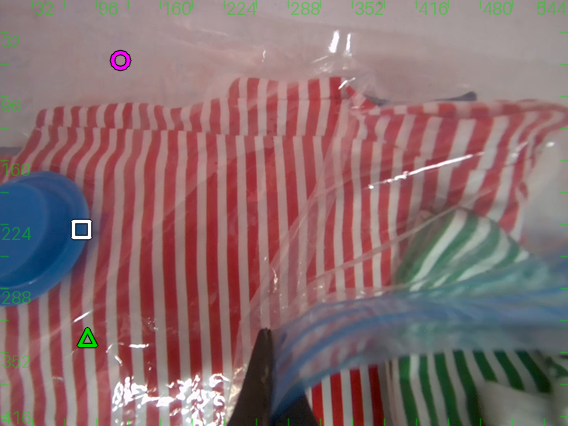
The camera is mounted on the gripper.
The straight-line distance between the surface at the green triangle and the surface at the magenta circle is 13.9 cm.
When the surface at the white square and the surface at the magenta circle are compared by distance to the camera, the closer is the surface at the white square.
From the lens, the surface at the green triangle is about 11.2 cm away.
